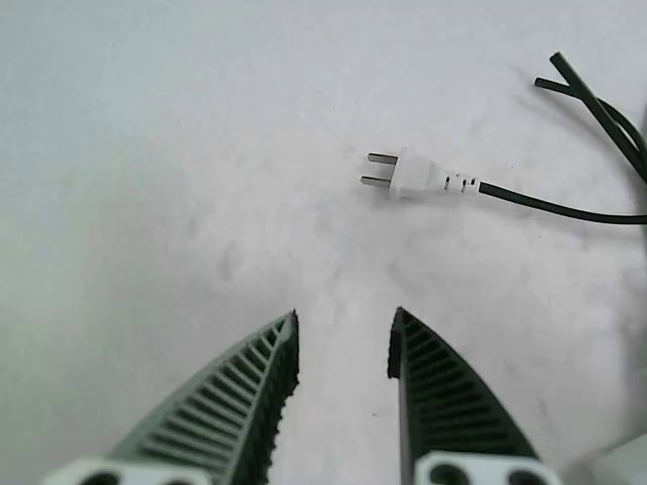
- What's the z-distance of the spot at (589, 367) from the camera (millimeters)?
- 163 millimeters.
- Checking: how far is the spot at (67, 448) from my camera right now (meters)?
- 0.169 meters.
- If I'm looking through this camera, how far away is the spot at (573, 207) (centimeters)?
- 18.2 centimeters.
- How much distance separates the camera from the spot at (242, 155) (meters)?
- 0.202 meters.
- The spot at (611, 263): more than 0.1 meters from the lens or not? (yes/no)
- Yes.
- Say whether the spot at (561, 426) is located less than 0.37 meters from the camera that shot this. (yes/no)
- Yes.
